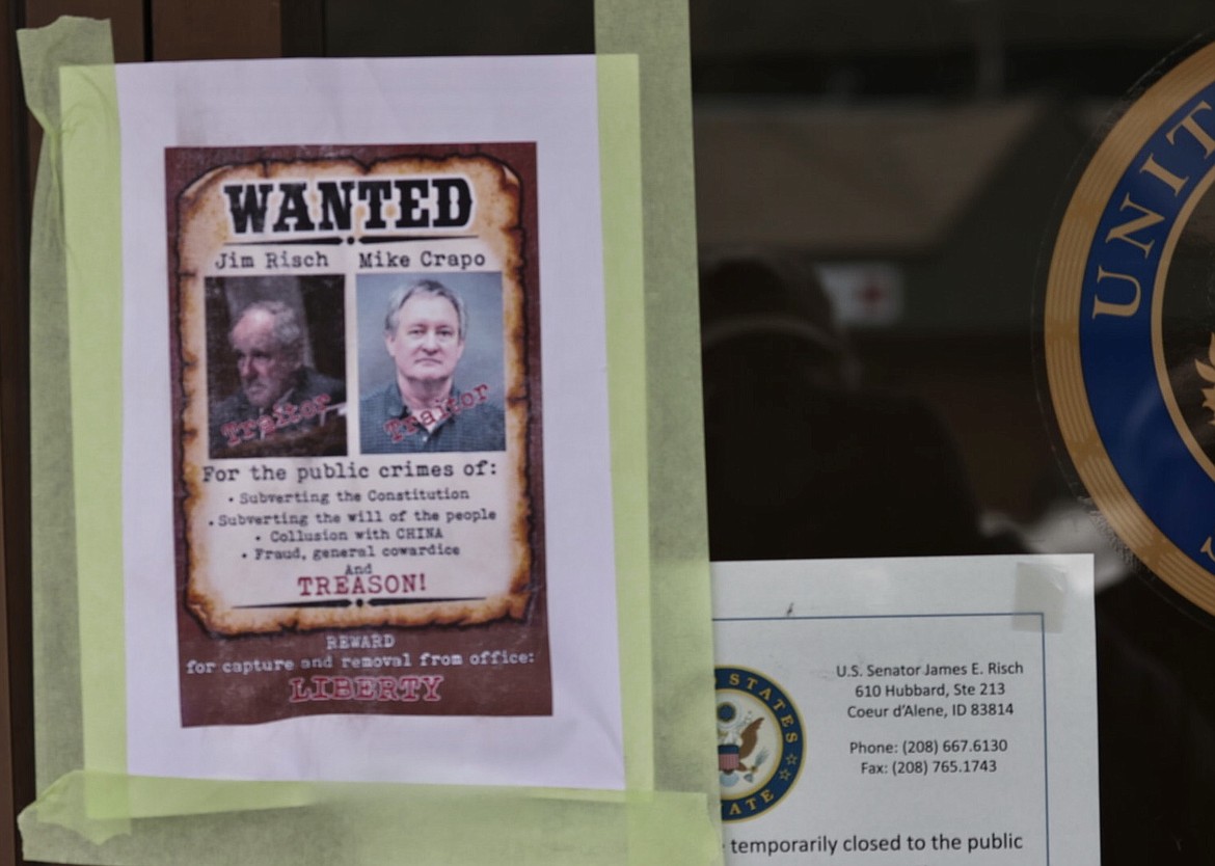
the printed notice sheet located at column 367, row 422 z-depth (inches):
30
3D distance between the printed notice sheet located at column 367, row 422 and the white paper sheet located at column 567, row 409 (inches):
3
viewer distance to the white paper sheet located at column 567, row 409 (inches):
30
sensor-to-spot at column 732, row 641 distance (inches):
30
